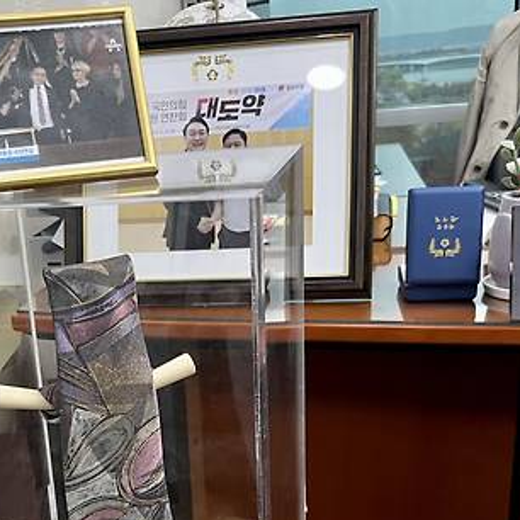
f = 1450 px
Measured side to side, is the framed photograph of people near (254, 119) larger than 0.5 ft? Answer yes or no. Yes.
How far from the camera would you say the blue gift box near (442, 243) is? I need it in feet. About 5.2 ft.
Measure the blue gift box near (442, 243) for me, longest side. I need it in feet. About 0.4 ft.
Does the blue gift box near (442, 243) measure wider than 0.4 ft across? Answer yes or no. No.
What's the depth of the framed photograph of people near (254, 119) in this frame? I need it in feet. About 5.2 ft.
